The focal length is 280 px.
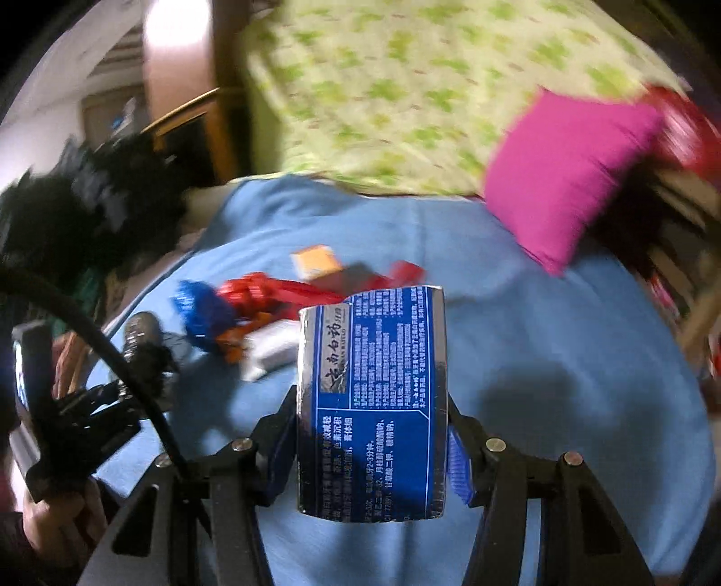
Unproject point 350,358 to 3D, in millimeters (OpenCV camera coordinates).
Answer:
(-5, 15, 102)

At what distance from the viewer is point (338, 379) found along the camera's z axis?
0.327ft

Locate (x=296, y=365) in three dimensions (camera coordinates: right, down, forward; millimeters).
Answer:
(-71, 49, 275)

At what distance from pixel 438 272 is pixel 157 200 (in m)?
0.729

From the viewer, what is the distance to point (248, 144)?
0.902 meters

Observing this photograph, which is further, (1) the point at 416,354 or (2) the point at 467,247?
(2) the point at 467,247

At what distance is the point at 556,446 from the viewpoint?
0.579 ft

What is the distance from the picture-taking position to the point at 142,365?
0.196 meters

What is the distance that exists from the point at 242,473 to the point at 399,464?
0.178ft

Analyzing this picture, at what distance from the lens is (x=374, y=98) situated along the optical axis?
2.383ft

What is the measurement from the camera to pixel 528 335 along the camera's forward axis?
0.278m

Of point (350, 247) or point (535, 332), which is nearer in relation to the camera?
point (535, 332)

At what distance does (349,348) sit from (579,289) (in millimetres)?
410

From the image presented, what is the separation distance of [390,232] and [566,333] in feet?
1.114

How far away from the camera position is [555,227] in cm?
34.4

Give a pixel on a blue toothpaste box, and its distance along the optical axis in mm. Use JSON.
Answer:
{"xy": [374, 401], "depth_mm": 96}

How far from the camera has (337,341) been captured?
10.4cm

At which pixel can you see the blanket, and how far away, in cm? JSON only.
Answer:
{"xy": [563, 361], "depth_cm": 24.4}

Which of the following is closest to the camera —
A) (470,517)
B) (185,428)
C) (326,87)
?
(470,517)
